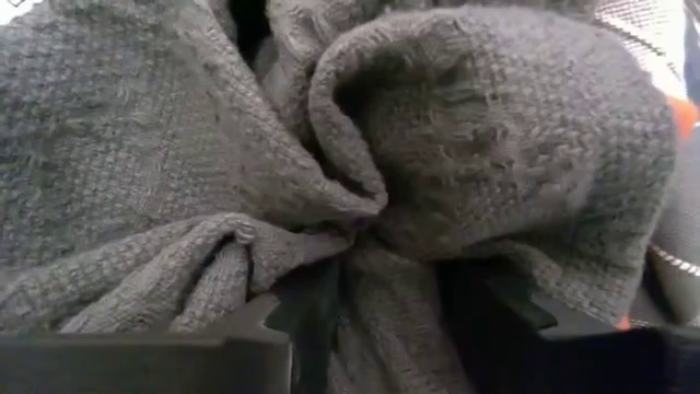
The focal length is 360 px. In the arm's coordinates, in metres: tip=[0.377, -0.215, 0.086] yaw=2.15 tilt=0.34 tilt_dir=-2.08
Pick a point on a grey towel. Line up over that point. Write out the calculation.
Grey towel: at (461, 127)
Spot straight below the gripper: (385, 259)
Gap right in the picture: about 0.017 m
Gap up in the picture: about 0.035 m
Picture right, in the arm's axes = (cos(yaw), sin(yaw)) = (cos(2.15), sin(2.15)) = (-0.547, 0.837)
Picture up, in the arm's axes = (-sin(yaw), cos(yaw)) = (-0.837, -0.547)
Move = gap right * picture right + gap up * picture up = 0.017 * (-0.547, 0.837) + 0.035 * (-0.837, -0.547) = (-0.039, -0.005) m
Goal = tip + move = (0.377, -0.215) + (-0.039, -0.005) = (0.338, -0.220) m
Distance to move = sqrt((-0.039)^2 + (-0.005)^2) = 0.039 m
Lined up before moving (within 0.02 m)? 0.039 >= 0.02, so no
